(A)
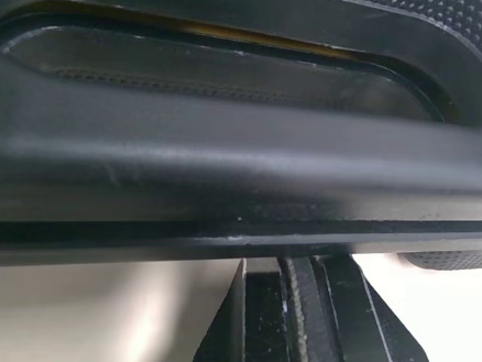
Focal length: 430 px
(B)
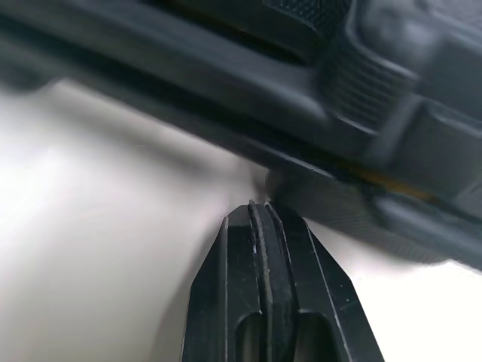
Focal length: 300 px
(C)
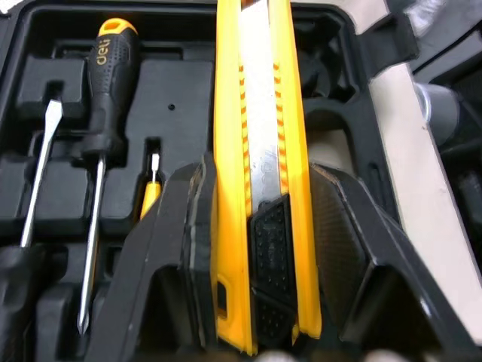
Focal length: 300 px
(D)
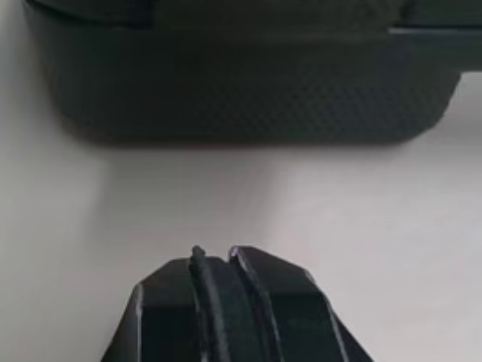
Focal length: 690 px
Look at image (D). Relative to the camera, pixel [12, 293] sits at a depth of 109 mm.
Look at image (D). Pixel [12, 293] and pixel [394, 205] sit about 67 mm from each other.
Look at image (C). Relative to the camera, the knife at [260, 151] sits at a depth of 96 mm.
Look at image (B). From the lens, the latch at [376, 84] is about 58 mm away.
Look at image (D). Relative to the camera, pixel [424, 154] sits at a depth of 131 mm.
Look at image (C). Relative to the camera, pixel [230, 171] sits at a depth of 88 mm.
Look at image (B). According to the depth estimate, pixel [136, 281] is 83 mm from the camera.
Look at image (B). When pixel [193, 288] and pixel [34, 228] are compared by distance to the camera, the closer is pixel [193, 288].
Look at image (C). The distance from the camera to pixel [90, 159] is 132 mm.
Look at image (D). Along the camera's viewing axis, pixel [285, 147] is 130 mm out.
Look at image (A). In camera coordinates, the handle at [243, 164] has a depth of 56 mm.
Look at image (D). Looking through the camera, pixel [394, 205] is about 125 mm away.
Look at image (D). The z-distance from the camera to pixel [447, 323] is 112 mm.
